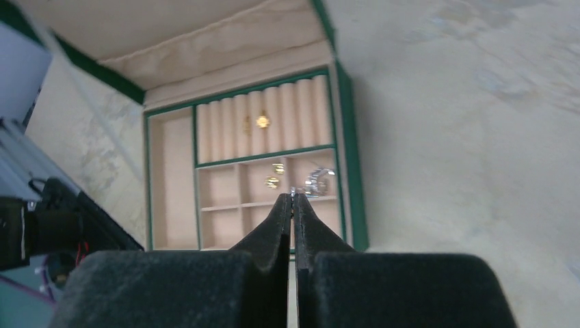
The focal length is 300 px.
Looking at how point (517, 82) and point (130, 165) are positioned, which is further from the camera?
point (130, 165)

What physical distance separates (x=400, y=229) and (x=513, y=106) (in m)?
0.143

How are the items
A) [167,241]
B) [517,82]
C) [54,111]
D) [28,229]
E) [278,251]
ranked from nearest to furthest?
[278,251] < [517,82] < [167,241] < [28,229] < [54,111]

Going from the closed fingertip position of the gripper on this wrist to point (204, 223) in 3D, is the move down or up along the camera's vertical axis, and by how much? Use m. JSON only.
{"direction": "down", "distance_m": 0.040}

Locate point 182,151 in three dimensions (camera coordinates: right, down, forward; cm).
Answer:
(-12.7, -2.0, 33.2)

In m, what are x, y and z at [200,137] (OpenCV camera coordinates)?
(-0.097, -0.033, 0.303)

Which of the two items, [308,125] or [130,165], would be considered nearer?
[308,125]

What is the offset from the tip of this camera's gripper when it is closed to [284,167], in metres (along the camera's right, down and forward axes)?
(-0.009, -0.016, 0.117)

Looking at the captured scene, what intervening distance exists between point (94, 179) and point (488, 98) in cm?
51.8

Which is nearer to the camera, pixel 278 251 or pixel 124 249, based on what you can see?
pixel 278 251

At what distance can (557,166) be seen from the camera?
9.29 inches

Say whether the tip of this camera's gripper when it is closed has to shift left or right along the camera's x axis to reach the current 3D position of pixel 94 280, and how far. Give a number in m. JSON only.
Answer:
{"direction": "left", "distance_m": 0.020}

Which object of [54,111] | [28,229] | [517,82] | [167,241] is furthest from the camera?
[54,111]

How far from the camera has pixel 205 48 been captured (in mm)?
262

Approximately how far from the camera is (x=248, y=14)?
23.2 centimetres

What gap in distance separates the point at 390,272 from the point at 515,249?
0.909 ft

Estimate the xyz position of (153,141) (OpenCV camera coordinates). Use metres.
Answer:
(-0.160, -0.031, 0.332)

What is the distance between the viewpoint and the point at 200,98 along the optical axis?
30.1 centimetres

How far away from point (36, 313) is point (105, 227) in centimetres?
20.8

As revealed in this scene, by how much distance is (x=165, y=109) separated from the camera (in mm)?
322

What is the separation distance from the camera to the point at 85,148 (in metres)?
0.460

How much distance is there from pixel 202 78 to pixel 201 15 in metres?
0.077

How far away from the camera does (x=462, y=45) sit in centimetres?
26.8

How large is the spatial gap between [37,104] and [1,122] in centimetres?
9.8

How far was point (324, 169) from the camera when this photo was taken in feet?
0.868

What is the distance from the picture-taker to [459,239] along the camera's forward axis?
0.259 metres

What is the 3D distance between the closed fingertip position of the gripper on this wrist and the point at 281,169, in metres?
0.131
